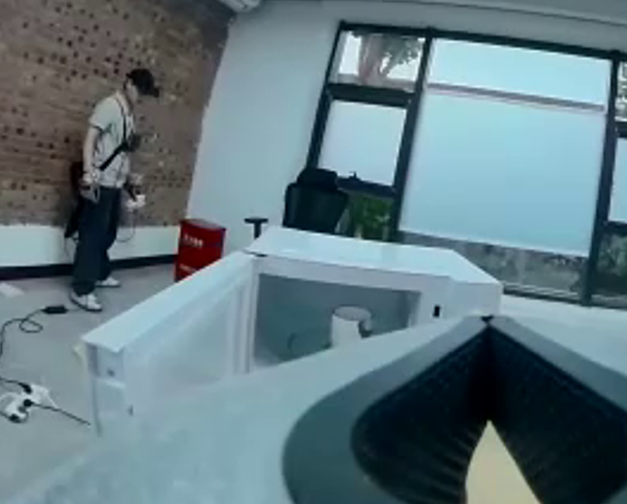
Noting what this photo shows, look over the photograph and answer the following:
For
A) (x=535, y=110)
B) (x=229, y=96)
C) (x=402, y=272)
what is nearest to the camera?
(x=402, y=272)

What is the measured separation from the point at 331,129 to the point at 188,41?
1586 millimetres

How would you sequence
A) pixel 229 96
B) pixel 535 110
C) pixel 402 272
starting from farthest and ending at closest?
pixel 229 96
pixel 535 110
pixel 402 272

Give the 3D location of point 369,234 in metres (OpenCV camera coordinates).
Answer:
(0.465, -0.145, 3.142)

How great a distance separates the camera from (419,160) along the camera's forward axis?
285.9 cm

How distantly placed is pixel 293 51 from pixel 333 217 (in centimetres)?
166.7

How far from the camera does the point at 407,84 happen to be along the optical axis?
2.828 m

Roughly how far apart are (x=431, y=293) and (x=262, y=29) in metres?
3.546

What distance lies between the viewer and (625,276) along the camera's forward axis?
2161 millimetres

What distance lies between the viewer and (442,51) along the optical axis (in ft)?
8.632

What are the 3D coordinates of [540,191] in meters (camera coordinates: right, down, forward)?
(1.734, -0.411, 2.401)

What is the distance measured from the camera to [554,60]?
2.162 meters

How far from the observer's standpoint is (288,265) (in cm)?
63.5

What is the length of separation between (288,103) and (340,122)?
519 mm

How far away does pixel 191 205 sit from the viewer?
12.702 ft

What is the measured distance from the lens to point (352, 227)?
3.203m

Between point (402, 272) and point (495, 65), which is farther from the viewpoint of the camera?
point (495, 65)

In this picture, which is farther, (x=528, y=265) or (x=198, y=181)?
(x=198, y=181)

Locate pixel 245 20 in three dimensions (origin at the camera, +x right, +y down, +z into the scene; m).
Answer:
(-0.858, -2.252, 3.376)

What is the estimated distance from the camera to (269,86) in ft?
10.852

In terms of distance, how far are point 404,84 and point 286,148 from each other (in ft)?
3.984

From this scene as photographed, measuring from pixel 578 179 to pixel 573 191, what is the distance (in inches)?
4.21

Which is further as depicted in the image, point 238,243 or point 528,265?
point 238,243
